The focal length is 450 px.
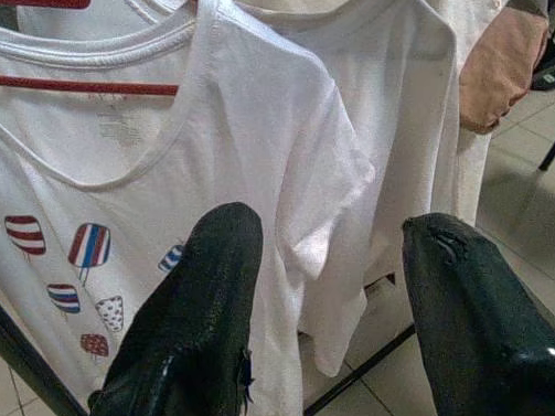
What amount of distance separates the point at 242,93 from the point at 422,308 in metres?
0.20

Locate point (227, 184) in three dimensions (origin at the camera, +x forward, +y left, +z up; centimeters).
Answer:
(31.9, 3.4, 1.6)

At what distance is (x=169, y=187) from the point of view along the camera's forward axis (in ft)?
1.08

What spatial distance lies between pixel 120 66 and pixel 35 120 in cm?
8.1

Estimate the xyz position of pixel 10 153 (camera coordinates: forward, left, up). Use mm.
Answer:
(324, 189, 38)

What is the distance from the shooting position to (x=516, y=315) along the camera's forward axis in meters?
0.06

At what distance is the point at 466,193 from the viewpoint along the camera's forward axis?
0.56 metres

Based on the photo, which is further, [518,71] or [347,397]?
[347,397]

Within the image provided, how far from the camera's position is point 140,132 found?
301 millimetres

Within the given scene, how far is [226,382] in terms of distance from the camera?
7.1 centimetres

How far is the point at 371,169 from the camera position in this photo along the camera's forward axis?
12.57 inches

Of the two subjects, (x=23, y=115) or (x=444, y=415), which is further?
(x=23, y=115)

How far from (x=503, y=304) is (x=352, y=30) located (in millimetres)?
325

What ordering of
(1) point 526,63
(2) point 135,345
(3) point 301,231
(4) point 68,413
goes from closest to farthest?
(2) point 135,345 < (3) point 301,231 < (1) point 526,63 < (4) point 68,413

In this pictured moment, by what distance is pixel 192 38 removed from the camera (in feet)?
0.81

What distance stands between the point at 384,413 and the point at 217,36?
0.82m

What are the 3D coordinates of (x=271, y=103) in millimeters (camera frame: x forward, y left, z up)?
(268, 3, 63)

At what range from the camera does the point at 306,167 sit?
0.30 m

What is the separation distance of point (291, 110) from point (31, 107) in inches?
6.82

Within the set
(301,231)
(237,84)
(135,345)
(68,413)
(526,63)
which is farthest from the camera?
(68,413)

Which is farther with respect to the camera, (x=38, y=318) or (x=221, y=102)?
(x=38, y=318)

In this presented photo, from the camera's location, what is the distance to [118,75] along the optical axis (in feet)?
0.90

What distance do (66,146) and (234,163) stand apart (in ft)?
0.39
